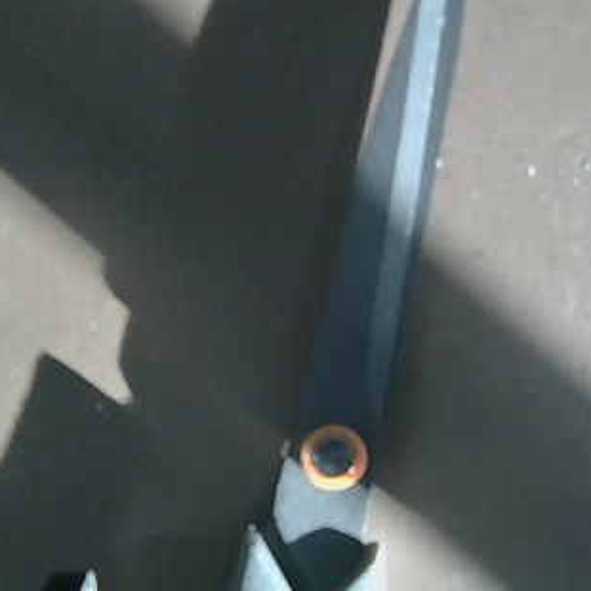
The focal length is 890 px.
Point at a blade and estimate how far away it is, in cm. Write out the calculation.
Position in the image: (365, 319)
Opposite edges: (346, 230), (417, 245)
Apparent size = sqrt((417 - 346)**2 + (245 - 230)**2) = 73 px
Real size ~ 1.1 cm
Depth = focal length * real size / apparent size = 890 * 1.1 / 73 = 13.4 cm
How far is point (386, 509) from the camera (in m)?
0.149
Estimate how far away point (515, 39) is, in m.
0.137
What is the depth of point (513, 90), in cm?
13.8
